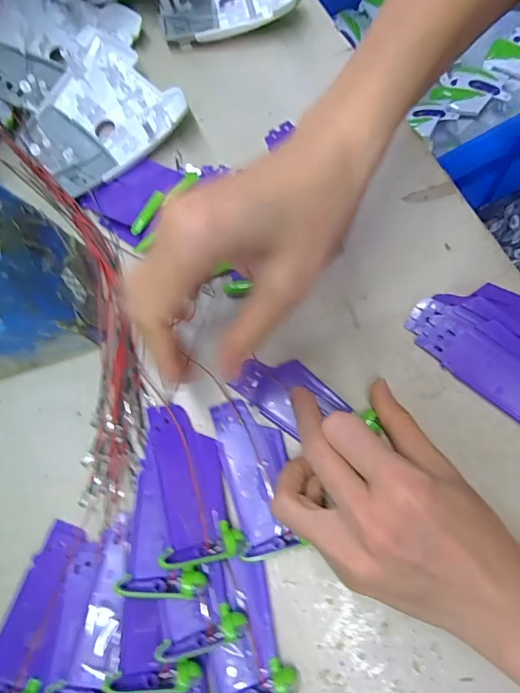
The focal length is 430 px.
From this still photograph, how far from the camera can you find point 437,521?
0.18 m

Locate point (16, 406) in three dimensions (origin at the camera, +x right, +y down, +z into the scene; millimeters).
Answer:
(-155, 39, 280)

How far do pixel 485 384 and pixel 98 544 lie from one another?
0.24m

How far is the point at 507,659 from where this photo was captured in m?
0.18

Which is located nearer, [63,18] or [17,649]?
[17,649]

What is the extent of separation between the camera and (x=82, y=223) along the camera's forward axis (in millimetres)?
303

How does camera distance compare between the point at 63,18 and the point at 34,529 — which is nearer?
the point at 34,529

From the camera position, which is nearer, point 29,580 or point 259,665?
point 259,665

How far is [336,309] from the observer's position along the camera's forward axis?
0.27 meters

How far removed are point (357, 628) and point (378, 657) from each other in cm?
1.7

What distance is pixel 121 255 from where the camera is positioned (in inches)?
11.95

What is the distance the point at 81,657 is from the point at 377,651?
5.97 inches

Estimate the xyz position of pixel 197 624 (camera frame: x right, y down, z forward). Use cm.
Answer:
(-3.1, 14.2, 21.1)

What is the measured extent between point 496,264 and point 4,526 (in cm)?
34.0

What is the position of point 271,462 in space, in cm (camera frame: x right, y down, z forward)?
(0.7, 6.8, 24.5)

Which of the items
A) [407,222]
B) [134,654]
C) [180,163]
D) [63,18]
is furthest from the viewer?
[63,18]

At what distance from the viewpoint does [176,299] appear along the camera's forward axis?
0.596 feet

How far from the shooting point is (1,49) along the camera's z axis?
34.0 cm

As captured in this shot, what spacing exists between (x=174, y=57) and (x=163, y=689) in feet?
1.39

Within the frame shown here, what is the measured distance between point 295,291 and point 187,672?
19.1cm

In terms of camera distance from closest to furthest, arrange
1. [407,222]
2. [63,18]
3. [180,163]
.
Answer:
1. [407,222]
2. [180,163]
3. [63,18]

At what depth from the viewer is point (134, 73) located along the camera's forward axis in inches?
13.08

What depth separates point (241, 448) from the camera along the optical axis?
0.25m
